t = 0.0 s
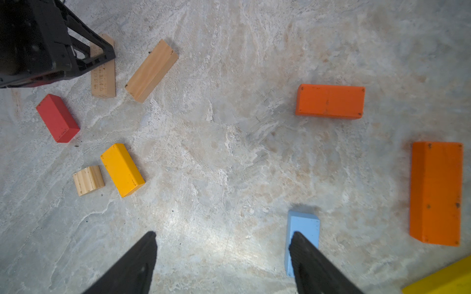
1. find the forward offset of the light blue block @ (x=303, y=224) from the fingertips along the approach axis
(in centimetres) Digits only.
6.1
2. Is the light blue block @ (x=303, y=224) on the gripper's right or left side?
right
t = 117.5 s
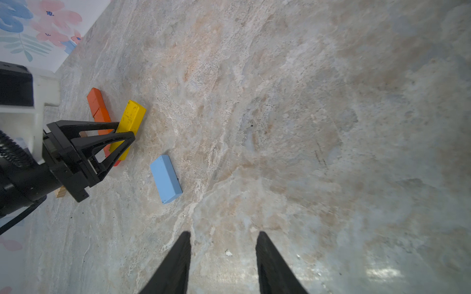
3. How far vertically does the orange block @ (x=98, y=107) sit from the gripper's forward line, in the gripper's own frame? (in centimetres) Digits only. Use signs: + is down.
-0.3
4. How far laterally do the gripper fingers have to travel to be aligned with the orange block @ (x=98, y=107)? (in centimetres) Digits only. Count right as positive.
-26.7
